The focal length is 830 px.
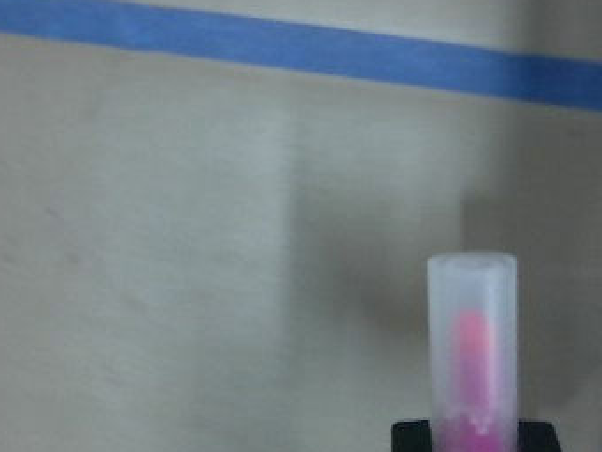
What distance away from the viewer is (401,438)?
14.8 cm

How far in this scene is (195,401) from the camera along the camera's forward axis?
208 mm

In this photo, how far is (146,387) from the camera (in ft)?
0.69

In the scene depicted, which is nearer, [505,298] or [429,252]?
[505,298]

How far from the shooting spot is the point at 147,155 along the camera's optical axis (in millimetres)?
193

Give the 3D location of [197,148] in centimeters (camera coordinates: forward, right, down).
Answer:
(19.0, -2.3, -1.8)

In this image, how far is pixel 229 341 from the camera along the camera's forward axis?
0.664 ft

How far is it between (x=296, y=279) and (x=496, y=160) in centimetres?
5.4

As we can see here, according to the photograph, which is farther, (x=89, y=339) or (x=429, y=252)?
(x=89, y=339)

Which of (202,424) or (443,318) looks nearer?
(443,318)

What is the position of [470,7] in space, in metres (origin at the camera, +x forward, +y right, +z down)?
(0.169, 0.035, -0.046)

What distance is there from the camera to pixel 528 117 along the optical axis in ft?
0.57

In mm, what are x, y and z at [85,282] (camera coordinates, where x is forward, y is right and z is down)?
(205, -50, 13)

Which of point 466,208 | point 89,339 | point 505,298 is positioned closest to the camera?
point 505,298

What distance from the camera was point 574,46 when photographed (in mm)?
167

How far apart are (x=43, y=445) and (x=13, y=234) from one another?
0.06 m

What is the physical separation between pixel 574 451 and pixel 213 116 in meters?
0.12

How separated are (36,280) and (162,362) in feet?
0.12

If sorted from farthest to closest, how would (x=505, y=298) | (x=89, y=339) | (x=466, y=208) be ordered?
(x=89, y=339), (x=466, y=208), (x=505, y=298)

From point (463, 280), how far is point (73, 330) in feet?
0.35

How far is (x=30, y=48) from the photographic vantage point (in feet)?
0.63

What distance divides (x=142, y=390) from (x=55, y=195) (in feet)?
0.17

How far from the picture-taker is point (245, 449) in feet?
0.69
